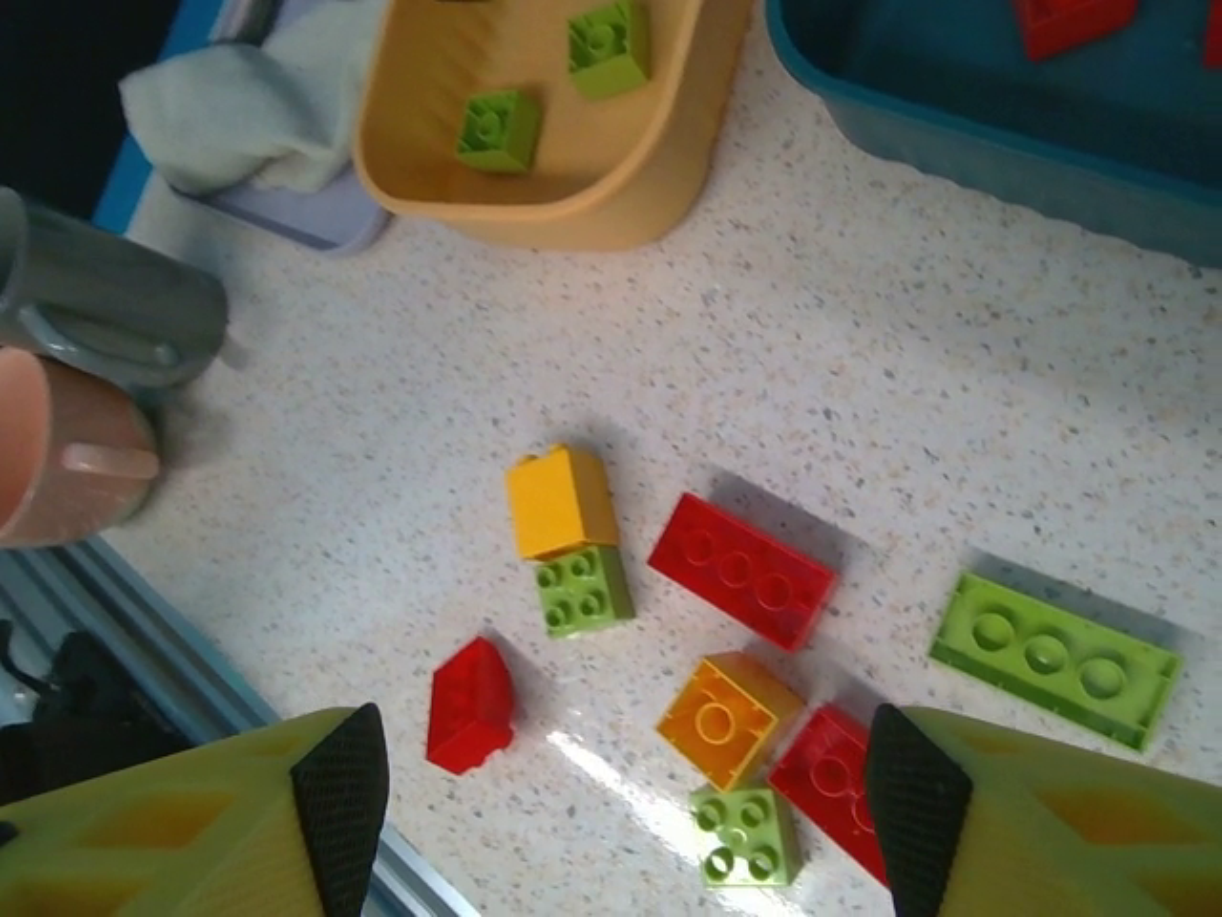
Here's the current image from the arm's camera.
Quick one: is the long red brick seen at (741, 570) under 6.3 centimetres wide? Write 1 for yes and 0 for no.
1
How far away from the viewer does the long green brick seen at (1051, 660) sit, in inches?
9.1
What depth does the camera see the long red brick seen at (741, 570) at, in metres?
0.269
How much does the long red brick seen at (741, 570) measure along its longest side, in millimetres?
64
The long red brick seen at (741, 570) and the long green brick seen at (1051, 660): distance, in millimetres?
101
